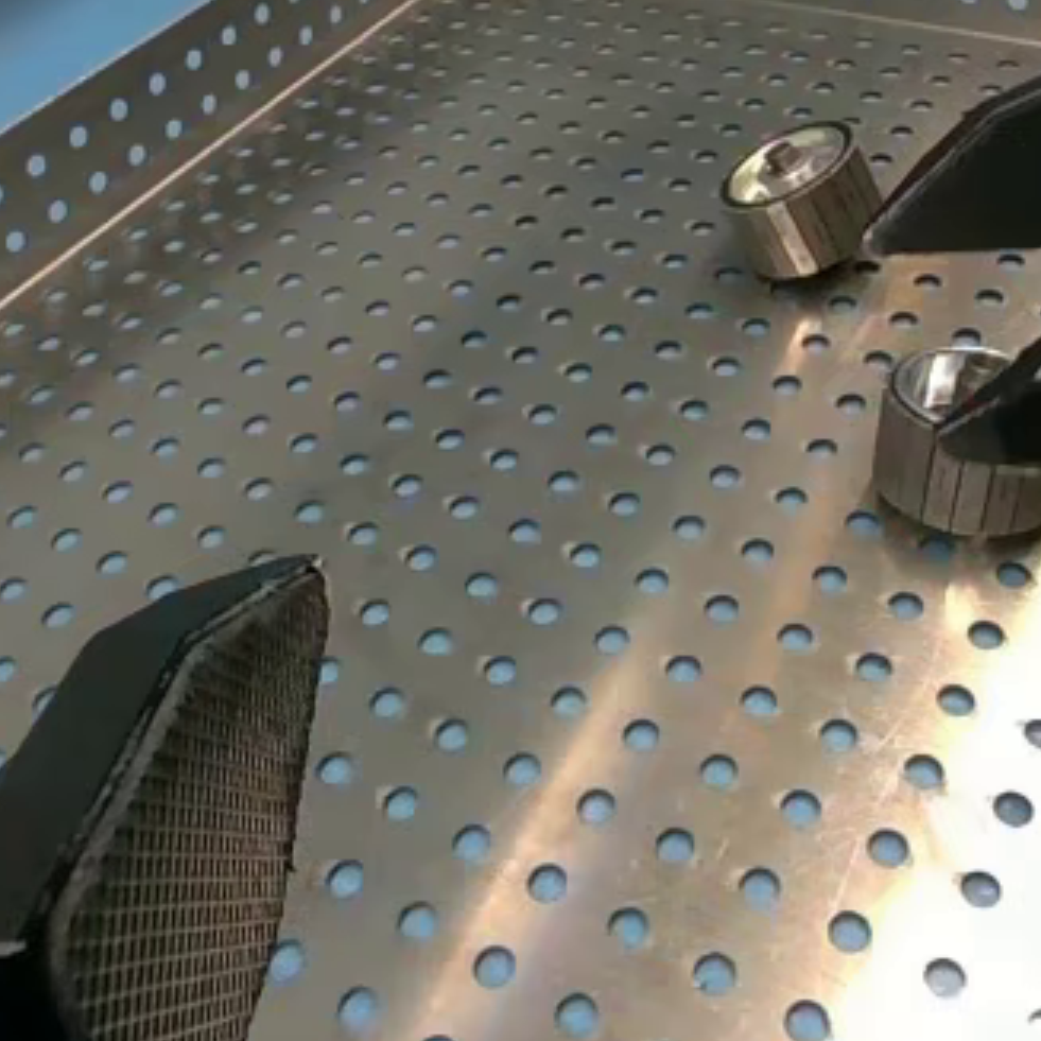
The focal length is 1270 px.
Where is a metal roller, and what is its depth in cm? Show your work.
Position in the image: (797, 192)
Edge pixels: (738, 229), (870, 173)
Apparent size = √((870 - 738)² + (229 - 173)²) = 143 px
True size ≈ 3.2 cm
Depth = focal length · true size / apparent size = 1270 · 3.2 / 143 = 28.4 cm
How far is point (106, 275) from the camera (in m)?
0.334
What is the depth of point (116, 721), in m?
0.072
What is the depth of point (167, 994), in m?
0.070
